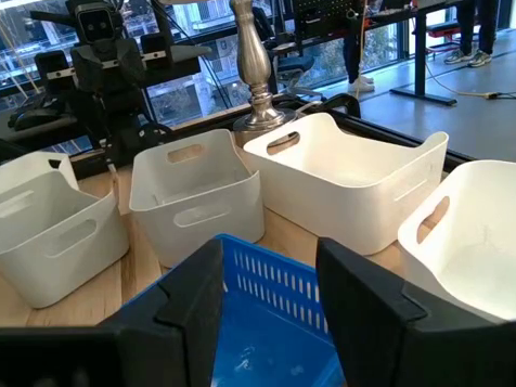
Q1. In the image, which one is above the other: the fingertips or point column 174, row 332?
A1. the fingertips

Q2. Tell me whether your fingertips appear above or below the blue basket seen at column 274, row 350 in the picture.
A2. above

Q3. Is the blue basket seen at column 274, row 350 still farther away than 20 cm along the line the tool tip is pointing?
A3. no

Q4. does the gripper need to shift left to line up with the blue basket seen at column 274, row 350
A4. no

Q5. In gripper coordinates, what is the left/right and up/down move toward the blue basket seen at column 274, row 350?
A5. 1.6 cm to the right, 15.2 cm down

